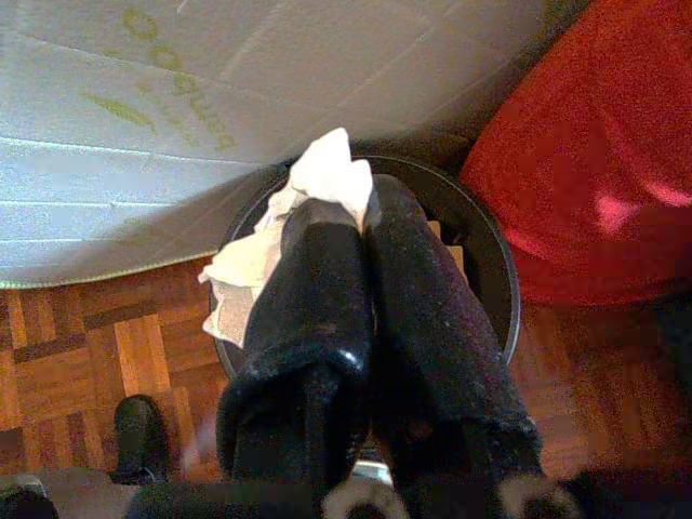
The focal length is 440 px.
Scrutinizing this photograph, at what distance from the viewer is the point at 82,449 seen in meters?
0.662

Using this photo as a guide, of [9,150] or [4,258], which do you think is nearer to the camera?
[9,150]

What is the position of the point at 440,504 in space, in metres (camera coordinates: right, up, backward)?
(0.011, -0.028, -0.049)

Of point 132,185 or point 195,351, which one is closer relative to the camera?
point 132,185

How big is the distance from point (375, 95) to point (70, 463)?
704 millimetres

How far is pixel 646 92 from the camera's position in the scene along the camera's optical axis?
219mm

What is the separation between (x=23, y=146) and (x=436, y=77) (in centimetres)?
28.8

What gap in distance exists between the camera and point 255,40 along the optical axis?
0.770 feet

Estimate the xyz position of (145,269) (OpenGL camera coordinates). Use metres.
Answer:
(-0.319, -0.021, -0.695)

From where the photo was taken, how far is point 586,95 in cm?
25.1

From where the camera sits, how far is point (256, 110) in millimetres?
305

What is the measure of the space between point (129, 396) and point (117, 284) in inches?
6.95

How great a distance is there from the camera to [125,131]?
0.287 meters

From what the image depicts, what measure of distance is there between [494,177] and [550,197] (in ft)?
0.181

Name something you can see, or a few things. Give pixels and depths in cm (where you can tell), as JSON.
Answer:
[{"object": "round black bin", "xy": [491, 271], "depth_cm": 44.0}, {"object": "crumpled white tissue", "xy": [325, 173]}]

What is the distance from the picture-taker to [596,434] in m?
0.658

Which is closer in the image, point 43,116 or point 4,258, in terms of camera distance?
point 43,116

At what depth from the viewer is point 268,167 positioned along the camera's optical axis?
16.22 inches
